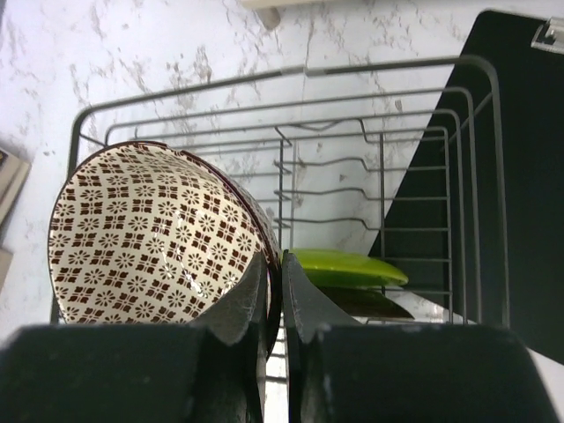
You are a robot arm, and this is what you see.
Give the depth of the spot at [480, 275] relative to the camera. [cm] About 33.2 cm
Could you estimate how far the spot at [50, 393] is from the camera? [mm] About 31 mm
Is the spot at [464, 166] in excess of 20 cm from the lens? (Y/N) Y
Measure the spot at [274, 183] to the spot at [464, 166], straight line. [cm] About 20.6 cm
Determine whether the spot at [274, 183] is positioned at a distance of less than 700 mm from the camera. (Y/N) Y
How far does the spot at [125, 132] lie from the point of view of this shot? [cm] About 49.6 cm
